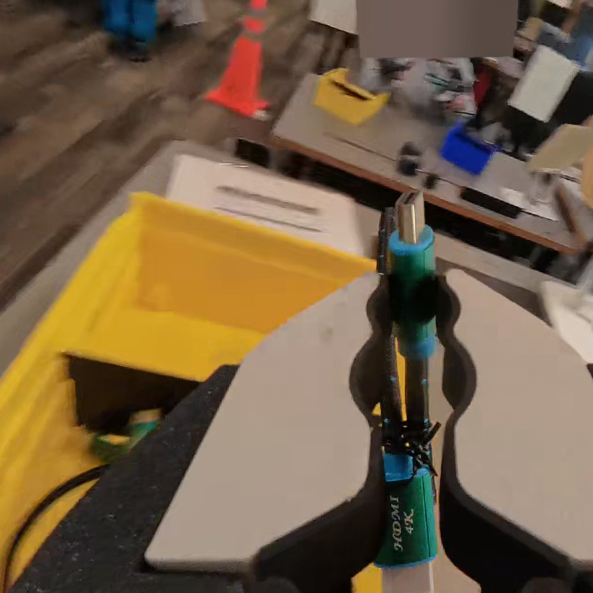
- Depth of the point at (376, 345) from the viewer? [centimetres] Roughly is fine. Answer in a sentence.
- In this image, the depth of the point at (376, 345) is roughly 10 cm.
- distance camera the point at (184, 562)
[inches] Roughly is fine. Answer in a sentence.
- The point at (184, 562) lies at roughly 3 in from the camera.
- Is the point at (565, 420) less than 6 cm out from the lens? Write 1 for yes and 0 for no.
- 0
